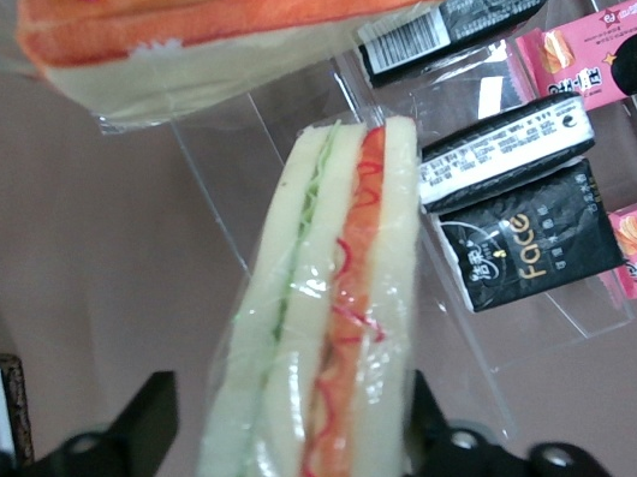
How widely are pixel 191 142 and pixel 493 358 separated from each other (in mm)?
282

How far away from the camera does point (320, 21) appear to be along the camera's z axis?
0.133 metres

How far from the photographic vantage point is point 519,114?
0.183 m

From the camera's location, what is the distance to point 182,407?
397 mm

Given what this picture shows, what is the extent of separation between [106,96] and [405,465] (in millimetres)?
125

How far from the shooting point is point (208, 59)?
0.125 m

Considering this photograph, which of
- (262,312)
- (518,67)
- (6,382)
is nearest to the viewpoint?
(262,312)

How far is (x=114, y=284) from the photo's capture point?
0.384 metres

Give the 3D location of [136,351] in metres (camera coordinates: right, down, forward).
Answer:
(-0.154, 0.095, 0.393)

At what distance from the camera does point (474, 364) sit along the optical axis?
0.353m

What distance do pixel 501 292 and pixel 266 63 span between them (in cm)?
15.1

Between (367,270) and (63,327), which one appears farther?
(63,327)

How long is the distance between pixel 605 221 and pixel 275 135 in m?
0.221

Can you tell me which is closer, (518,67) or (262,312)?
(262,312)

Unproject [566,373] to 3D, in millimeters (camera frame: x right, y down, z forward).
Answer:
(185, 100, 346)

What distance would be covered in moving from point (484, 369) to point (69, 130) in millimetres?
374

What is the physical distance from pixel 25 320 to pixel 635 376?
49.1 cm

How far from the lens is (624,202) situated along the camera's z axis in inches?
12.46

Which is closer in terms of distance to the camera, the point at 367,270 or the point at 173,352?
the point at 367,270

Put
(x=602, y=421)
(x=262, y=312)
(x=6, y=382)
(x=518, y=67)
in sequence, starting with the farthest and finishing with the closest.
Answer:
(x=6, y=382)
(x=602, y=421)
(x=518, y=67)
(x=262, y=312)

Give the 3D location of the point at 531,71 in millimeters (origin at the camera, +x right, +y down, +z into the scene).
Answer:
(121, -95, 258)

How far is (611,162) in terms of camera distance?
313 mm

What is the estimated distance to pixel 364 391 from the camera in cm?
12.0
